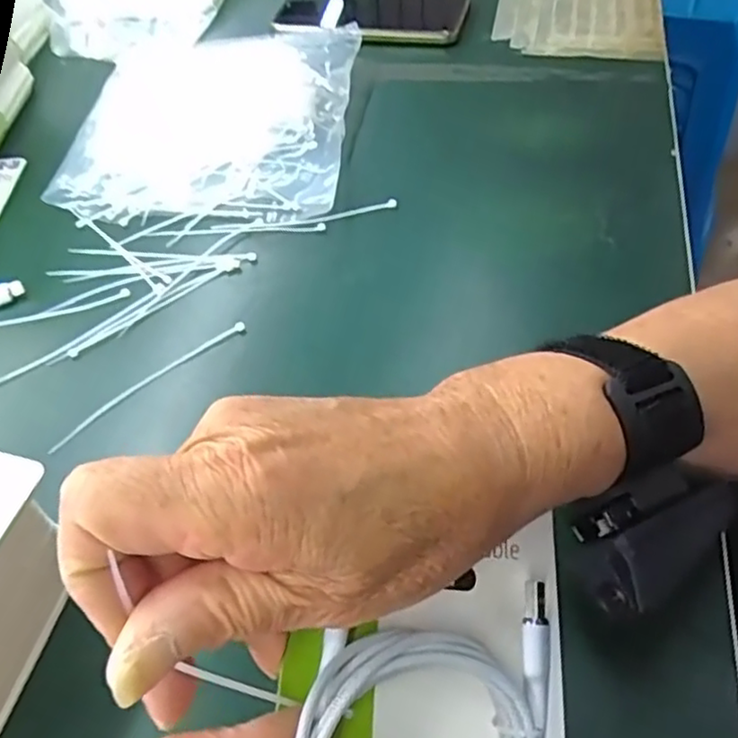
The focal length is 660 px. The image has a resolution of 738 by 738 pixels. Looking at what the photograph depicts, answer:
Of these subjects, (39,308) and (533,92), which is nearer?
(39,308)

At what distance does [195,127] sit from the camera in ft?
1.572

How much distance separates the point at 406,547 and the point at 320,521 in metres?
0.027

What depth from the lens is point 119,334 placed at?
1.241 feet

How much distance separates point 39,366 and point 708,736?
363 millimetres

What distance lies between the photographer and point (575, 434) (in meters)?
0.210

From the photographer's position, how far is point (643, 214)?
39.2 centimetres

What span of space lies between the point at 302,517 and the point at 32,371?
0.272 metres

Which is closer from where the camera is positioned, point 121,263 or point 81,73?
point 121,263

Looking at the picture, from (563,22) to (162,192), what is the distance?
0.348m

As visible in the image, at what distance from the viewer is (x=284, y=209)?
43.2 centimetres

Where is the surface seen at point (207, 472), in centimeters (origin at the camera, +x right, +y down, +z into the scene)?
(-4.0, 2.6, 16.4)

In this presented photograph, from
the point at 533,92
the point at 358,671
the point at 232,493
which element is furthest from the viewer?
the point at 533,92

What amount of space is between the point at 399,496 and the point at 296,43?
0.435 m

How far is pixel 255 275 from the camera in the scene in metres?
0.403

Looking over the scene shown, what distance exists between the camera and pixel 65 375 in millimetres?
366

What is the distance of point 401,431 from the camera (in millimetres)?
194

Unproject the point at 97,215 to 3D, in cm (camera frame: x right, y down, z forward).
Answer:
(-18.2, -10.3, 44.3)

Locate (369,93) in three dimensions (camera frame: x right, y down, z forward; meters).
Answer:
(0.000, -0.211, 0.508)

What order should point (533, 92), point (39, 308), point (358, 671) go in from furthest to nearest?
point (533, 92) > point (39, 308) > point (358, 671)

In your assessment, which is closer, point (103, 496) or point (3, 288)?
point (103, 496)

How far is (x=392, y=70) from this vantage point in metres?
0.523

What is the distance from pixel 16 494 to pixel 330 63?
1.268ft
